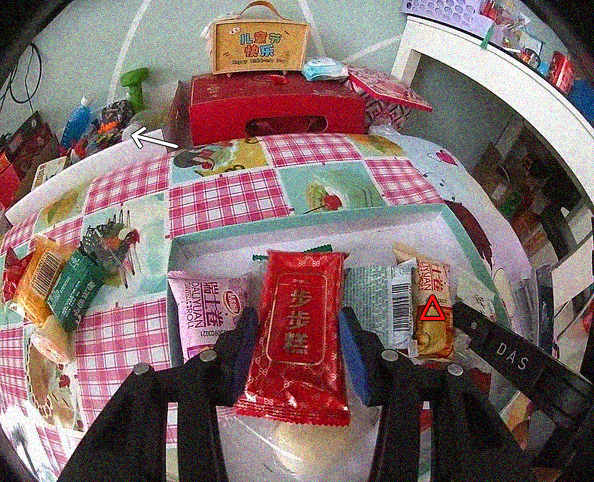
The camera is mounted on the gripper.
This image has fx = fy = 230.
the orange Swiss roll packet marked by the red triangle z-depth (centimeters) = 14.3
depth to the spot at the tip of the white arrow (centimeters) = 27.3
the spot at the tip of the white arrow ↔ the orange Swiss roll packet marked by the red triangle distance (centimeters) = 46.7
